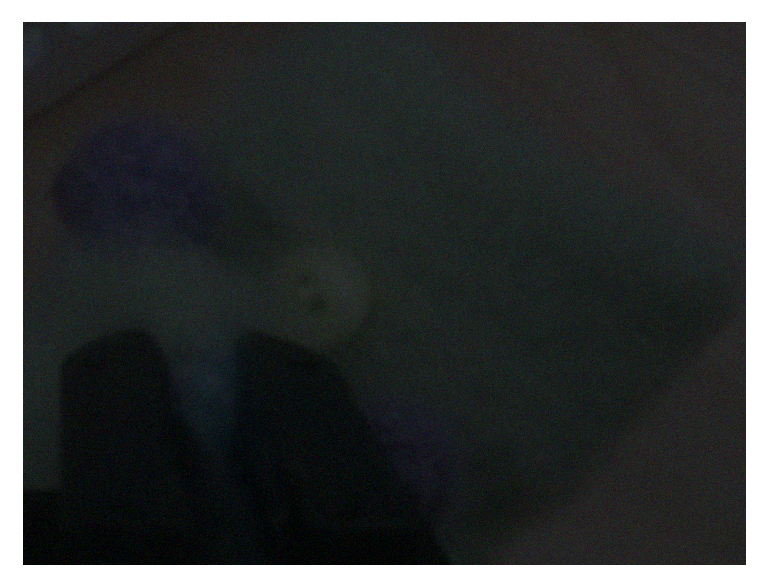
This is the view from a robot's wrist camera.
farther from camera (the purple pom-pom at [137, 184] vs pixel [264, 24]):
pixel [264, 24]
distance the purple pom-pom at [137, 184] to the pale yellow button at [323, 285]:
2.0 centimetres
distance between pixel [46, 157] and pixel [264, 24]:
5.7 centimetres
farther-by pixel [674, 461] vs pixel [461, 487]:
10.3 centimetres
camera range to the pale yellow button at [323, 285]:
11.2 centimetres
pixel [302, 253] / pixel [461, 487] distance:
2.6 centimetres
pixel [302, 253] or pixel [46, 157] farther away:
pixel [46, 157]
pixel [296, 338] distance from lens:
11.2 centimetres
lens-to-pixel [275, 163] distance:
11.8 centimetres
